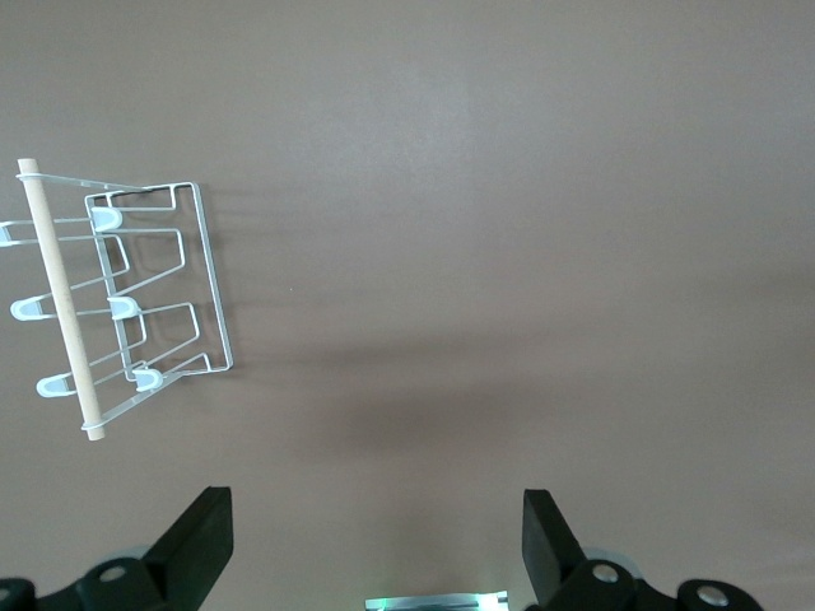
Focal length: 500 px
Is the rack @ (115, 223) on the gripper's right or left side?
left

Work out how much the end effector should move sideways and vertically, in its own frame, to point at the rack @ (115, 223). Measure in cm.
left: 24.9 and up: 11.5

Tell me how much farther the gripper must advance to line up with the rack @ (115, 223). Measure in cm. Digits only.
27.4

